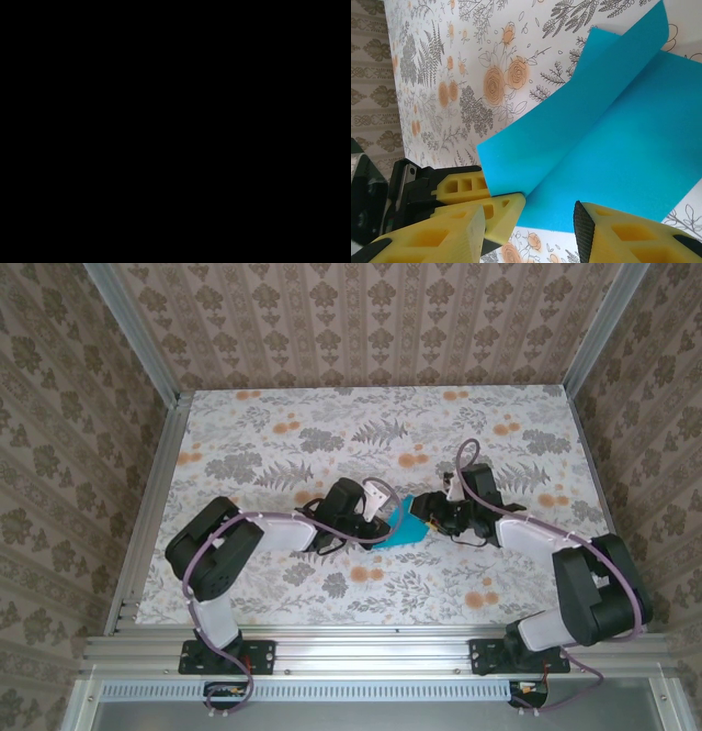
Operator: Give me the in-plane correction for aiming the gripper at the paper at (614, 142).
Robot: right: 5.2 cm, then up: 1.0 cm
Operator: How far ahead along the tool axis is the paper at (614, 142) from the TCP?
Robot: 4.6 cm
